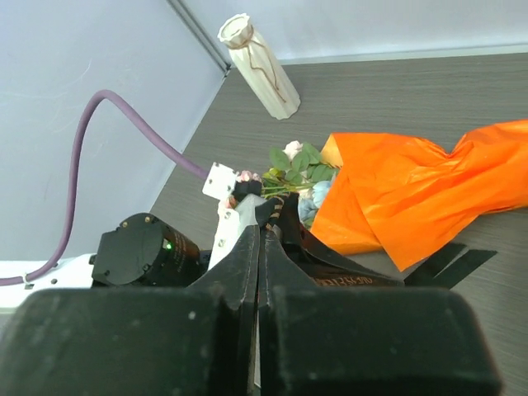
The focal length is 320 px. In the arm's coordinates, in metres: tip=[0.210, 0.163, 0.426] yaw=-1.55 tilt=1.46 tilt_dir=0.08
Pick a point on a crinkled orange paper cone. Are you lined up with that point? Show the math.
Crinkled orange paper cone: at (402, 195)
Going straight down, the gripper lands at: (404, 347)
Offset right in the picture ≈ 0.050 m
Offset up in the picture ≈ 0.202 m
Picture right, in the arm's axes = (cos(yaw), sin(yaw)) = (cos(-1.55), sin(-1.55)) = (0.021, -1.000)
Picture up, in the arm's axes = (-sin(yaw), cos(yaw)) = (1.000, 0.021)
Move = offset right × picture right + offset up × picture up = 0.050 × (0.021, -1.000) + 0.202 × (1.000, 0.021) = (0.203, -0.046) m
Goal = tip + move = (0.210, 0.163) + (0.203, -0.046) = (0.413, 0.117) m
Distance to move = √(0.203² + (-0.046)²) = 0.208 m
Lined up (within 0.02 m)? 0.208 ≥ 0.02, so no
